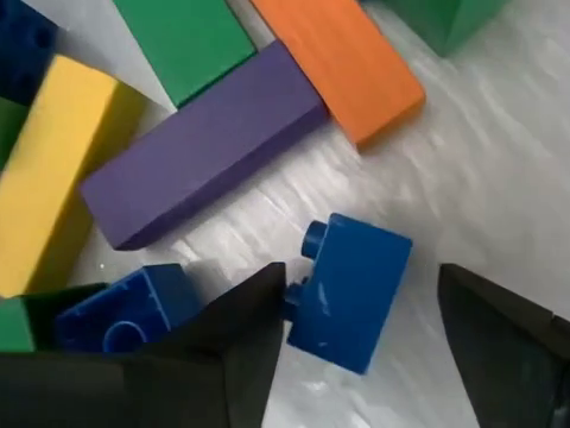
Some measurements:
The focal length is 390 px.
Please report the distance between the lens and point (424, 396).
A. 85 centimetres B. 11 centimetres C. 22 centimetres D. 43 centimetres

B.

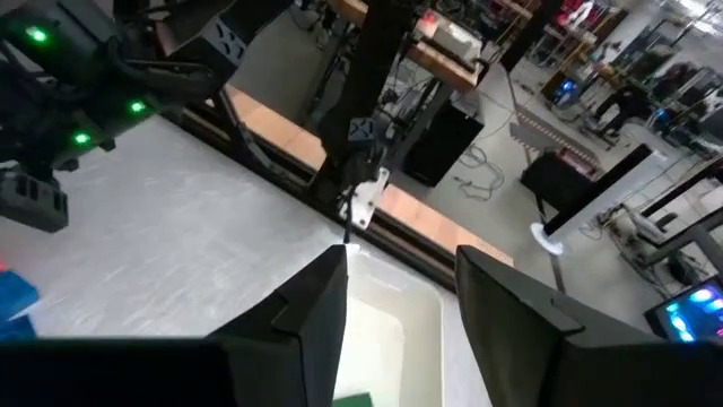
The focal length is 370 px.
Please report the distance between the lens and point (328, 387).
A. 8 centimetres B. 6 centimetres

A.

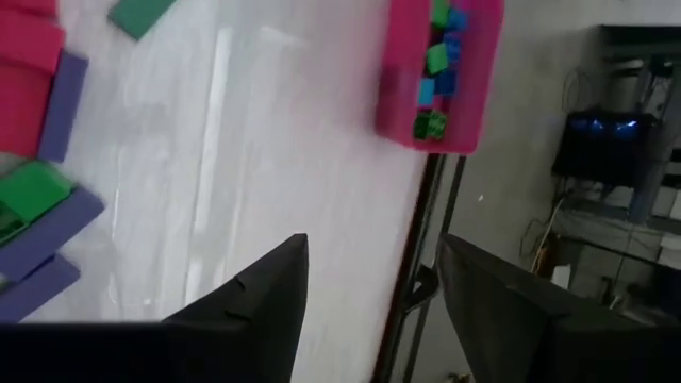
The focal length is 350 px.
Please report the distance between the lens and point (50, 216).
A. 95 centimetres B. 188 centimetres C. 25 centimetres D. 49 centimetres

C.

